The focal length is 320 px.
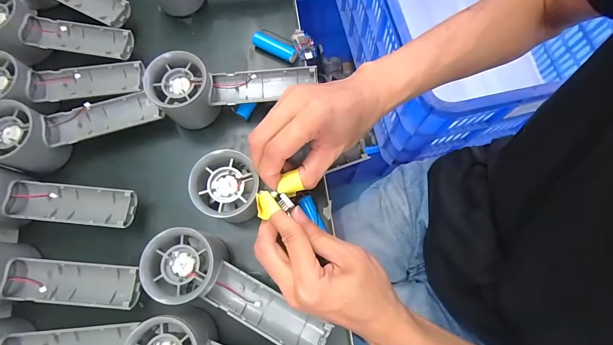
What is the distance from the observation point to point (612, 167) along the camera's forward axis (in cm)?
23.6

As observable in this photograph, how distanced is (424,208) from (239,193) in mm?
281

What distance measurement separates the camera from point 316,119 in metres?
0.226

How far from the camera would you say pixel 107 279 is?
281 mm

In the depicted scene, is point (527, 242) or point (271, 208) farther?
point (527, 242)

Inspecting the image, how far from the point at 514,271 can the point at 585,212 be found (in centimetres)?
9.7

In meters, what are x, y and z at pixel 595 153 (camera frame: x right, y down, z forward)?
(0.225, -0.015, 0.246)

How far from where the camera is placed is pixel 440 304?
1.367 feet

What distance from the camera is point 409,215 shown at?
0.456 meters

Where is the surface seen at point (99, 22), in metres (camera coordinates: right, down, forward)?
(-0.218, -0.158, 0.333)

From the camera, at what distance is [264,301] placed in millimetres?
269

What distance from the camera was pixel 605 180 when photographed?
24.2cm

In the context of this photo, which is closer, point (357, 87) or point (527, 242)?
point (357, 87)

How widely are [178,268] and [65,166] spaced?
6.97 inches

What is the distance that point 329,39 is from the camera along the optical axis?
39.24 inches

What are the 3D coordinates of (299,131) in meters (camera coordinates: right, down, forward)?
(-0.005, -0.030, 0.228)

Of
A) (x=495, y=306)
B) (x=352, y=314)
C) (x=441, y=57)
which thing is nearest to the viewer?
(x=352, y=314)

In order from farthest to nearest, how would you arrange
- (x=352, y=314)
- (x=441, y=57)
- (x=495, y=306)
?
(x=495, y=306) > (x=441, y=57) > (x=352, y=314)

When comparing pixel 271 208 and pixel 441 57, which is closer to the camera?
pixel 271 208

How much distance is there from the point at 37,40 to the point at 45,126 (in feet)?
0.347

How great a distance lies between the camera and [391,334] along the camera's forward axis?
24.4 cm

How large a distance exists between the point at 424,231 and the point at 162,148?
349 millimetres

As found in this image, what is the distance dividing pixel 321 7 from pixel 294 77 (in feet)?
2.230
